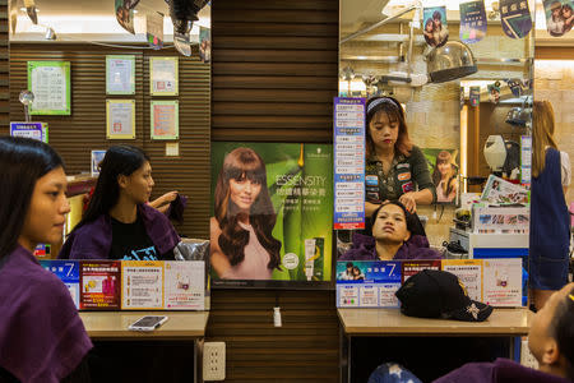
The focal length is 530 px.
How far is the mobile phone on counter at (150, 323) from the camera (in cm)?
248.0
